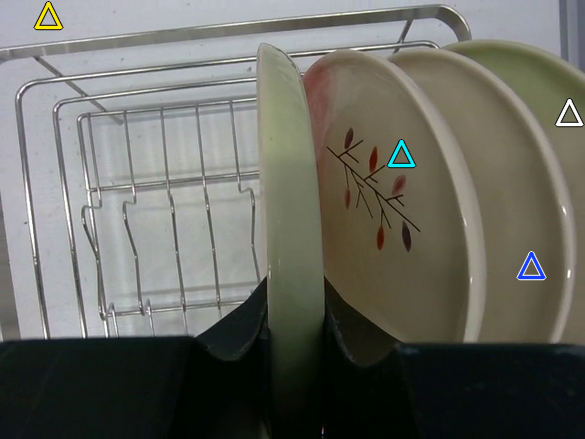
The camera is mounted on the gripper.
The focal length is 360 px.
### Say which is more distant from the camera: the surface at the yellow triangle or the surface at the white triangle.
surface at the yellow triangle

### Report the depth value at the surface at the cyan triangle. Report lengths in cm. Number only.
14.9

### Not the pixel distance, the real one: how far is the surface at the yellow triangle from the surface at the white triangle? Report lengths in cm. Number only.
39.8

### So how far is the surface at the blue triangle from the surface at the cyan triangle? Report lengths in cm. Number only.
6.6

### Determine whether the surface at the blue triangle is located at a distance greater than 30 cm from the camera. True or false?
False.

